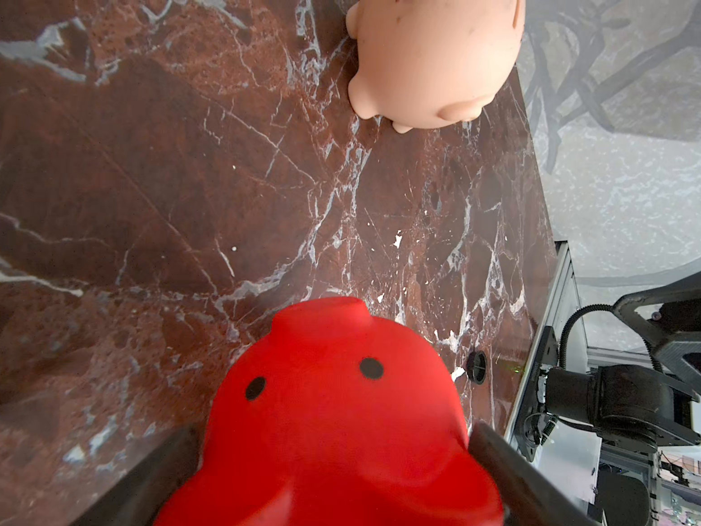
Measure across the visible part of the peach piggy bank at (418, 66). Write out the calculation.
Real size ≈ 9.4 cm
Edges: (359, 66), (512, 66)
Size in pixels = 512 − 359 = 153 px
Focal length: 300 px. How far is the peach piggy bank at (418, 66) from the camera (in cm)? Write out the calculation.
Depth = focal length × real size ÷ size in pixels = 300 × 9.4 ÷ 153 = 18.4 cm
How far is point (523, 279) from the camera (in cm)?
45.8
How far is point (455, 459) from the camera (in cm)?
7.8
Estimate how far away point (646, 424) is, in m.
0.349
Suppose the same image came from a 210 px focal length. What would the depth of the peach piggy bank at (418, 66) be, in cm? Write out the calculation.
Depth = focal length × real size ÷ size in pixels = 210 × 9.4 ÷ 153 = 12.9 cm
